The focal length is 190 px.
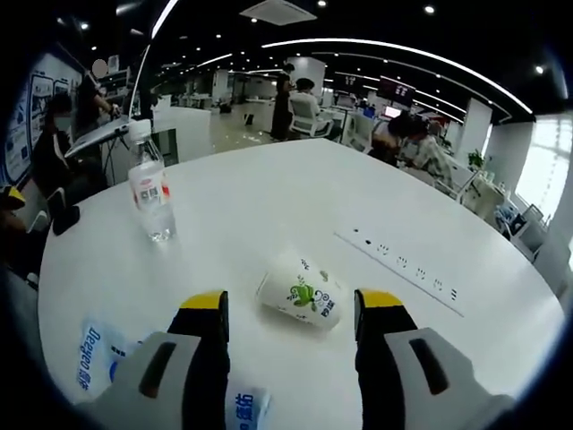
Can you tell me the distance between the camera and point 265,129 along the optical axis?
14.030 ft

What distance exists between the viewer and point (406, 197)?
1.629 feet

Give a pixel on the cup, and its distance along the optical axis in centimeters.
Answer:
(300, 293), 15.7 centimeters

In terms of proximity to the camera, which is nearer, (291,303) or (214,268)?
(291,303)

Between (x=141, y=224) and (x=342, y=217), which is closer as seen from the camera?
(x=141, y=224)

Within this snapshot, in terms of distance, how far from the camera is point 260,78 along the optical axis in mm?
4560

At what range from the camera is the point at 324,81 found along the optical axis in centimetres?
464.9

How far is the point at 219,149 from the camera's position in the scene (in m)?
2.883

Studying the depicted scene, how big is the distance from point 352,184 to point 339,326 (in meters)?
0.401

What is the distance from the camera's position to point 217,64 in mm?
4249

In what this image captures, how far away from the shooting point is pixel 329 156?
687mm

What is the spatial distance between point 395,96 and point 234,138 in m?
3.062

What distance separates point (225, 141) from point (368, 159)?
3.179 m

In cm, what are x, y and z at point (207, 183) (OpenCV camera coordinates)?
(-19.2, -6.5, 40.6)

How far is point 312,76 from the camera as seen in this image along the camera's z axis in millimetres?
4593

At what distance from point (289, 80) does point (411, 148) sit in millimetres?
2482

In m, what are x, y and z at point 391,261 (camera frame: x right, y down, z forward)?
(0.171, 0.084, 0.278)

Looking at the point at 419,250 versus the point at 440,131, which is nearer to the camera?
the point at 419,250

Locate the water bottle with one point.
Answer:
[149,199]
